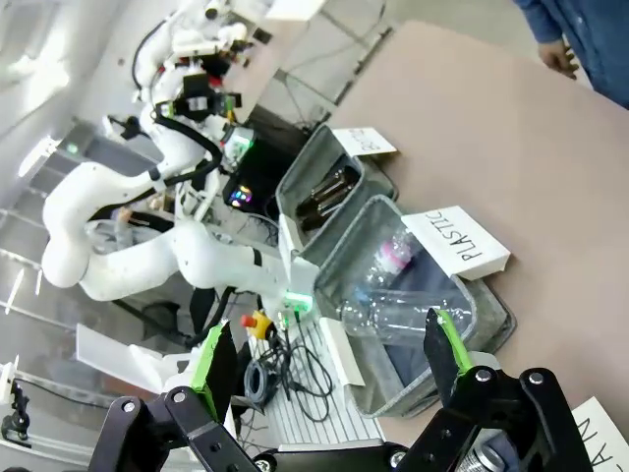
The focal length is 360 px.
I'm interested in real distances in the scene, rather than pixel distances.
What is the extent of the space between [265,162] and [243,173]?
143 mm

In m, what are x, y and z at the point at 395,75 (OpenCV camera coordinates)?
(0.195, -0.405, 0.789)

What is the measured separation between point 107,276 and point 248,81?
149.5cm

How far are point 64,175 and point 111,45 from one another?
2.188 metres

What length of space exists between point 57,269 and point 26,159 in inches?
153.88

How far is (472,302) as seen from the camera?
367 millimetres

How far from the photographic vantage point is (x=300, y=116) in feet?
9.234

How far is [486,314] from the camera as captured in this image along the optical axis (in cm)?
37.6

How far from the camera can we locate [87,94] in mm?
4528

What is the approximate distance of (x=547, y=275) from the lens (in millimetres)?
388

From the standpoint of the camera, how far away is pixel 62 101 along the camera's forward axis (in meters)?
3.620

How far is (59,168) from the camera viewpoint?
3707mm

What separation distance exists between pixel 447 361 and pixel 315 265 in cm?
59.4

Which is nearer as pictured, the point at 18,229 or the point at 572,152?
the point at 572,152

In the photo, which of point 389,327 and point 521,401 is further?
point 389,327

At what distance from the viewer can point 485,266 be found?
1.342ft

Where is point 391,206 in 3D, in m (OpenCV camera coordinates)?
(0.114, -0.055, 0.522)

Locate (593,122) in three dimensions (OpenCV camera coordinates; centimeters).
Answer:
(39.0, -16.9, 37.5)

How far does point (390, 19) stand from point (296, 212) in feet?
7.841

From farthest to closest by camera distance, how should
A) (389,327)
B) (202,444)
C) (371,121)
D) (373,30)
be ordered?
(373,30)
(371,121)
(389,327)
(202,444)

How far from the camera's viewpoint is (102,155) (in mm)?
4520

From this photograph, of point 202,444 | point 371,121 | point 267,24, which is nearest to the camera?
point 202,444

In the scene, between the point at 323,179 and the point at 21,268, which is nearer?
the point at 323,179
